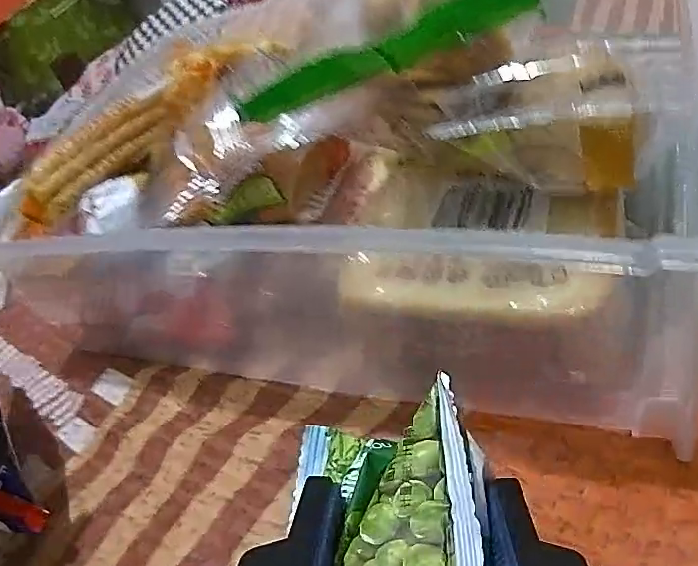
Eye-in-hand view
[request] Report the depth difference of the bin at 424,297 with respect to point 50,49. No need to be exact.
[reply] Depth difference is -1277 mm.
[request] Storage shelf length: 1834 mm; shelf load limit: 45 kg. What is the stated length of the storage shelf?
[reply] The stated length of the storage shelf is 1834 mm.
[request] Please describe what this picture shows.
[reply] The picture shows a gripper holding a green packet in front of a translucent plastic container filled with packaged items, on a surface with a brown and tan striped pattern.
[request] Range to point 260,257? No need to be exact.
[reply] About 140 mm.
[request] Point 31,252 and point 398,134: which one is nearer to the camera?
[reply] That would be point 398,134.
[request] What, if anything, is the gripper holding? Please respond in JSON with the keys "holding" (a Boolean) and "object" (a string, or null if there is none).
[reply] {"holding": true, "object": "green packet with pictures of peas on it"}
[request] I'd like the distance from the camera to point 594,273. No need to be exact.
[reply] Its depth is about 103 mm.
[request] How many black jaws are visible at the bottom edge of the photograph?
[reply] Two black jaws are visible.
